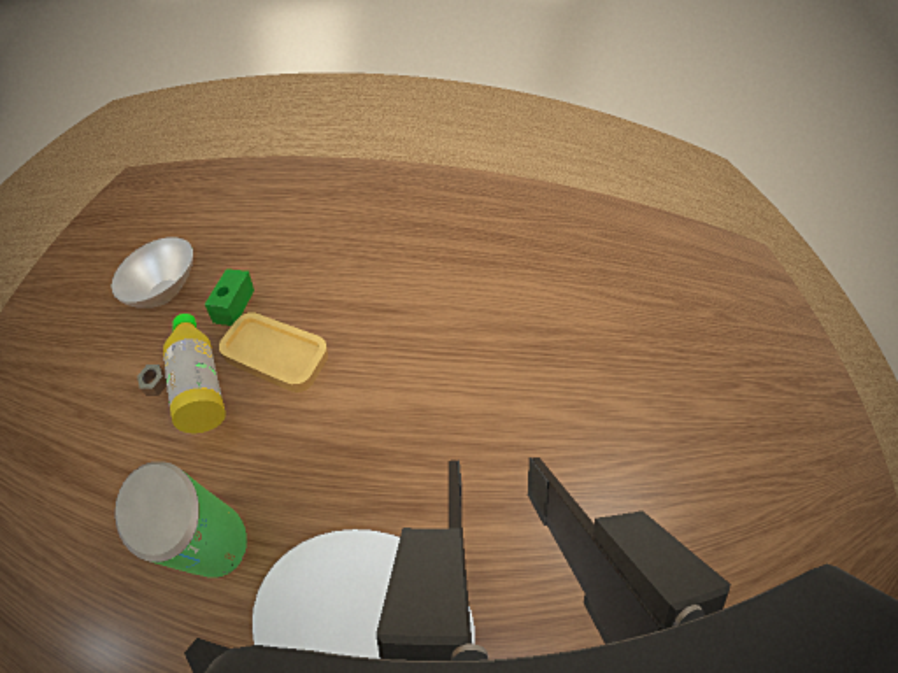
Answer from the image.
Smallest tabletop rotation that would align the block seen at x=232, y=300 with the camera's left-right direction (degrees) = 86 degrees
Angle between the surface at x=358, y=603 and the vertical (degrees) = 90 degrees
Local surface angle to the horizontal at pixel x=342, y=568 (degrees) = 22 degrees
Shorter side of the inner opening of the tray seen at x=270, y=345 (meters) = 0.05 m
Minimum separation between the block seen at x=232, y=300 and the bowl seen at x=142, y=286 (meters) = 0.05 m
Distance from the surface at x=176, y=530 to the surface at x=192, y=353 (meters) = 0.20 m
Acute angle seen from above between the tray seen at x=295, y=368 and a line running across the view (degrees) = 17 degrees
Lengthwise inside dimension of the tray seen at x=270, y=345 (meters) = 0.11 m
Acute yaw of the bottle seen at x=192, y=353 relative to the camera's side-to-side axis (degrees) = 59 degrees
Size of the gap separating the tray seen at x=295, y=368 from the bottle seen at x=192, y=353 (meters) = 0.01 m
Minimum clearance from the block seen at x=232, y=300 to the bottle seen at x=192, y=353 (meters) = 0.02 m
